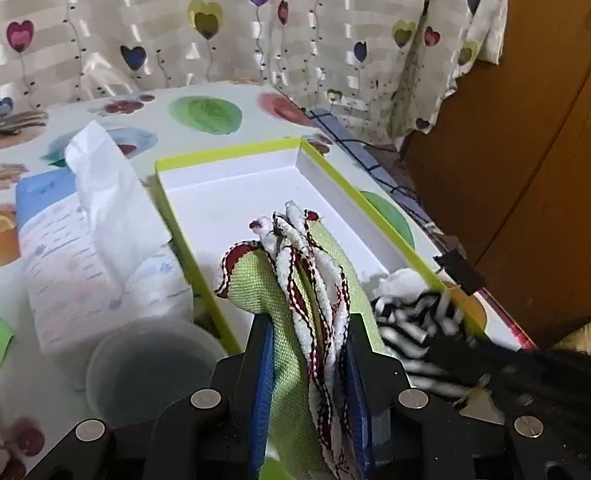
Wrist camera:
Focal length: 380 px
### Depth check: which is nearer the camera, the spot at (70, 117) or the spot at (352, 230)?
spot at (352, 230)

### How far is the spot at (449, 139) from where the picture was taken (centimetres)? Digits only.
97.5

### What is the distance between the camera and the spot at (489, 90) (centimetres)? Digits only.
83.2

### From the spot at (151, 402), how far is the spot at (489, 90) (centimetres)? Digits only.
99.0

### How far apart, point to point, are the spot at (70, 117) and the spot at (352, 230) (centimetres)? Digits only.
35.4

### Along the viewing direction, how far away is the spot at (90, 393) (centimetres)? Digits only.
14.2

